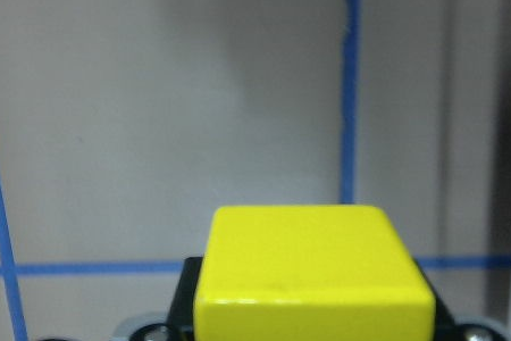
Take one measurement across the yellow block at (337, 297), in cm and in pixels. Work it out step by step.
Physical size ≈ 5.0 cm
Edge pixels: (195, 297), (434, 297)
Size in pixels = 434 − 195 = 239 px
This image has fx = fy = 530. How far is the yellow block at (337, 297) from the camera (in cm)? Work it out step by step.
Depth = focal length × physical size ÷ size in pixels = 530 × 5.0 ÷ 239 = 11.1 cm
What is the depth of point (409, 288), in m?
0.11
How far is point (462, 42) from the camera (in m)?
0.32
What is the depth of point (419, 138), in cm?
33.9
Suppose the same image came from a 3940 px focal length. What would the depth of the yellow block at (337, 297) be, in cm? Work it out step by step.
Depth = focal length × physical size ÷ size in pixels = 3940 × 5.0 ÷ 239 = 82.4 cm
